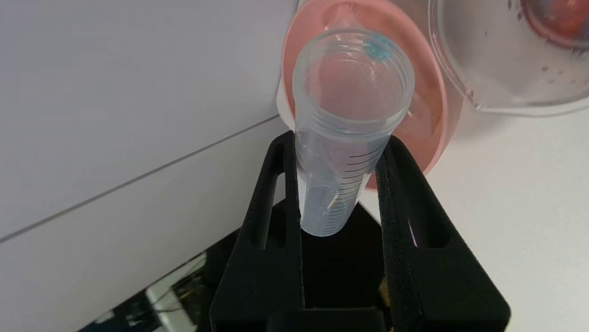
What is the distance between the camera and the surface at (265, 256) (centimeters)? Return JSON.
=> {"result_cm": 7.9}
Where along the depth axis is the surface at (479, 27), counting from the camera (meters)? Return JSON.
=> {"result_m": 0.231}
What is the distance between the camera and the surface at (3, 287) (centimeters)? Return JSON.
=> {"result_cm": 36.8}
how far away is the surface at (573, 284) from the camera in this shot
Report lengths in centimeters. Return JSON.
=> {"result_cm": 26.0}
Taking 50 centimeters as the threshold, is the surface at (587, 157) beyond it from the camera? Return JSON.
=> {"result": false}
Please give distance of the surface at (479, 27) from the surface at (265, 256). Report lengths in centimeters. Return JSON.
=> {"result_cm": 23.6}
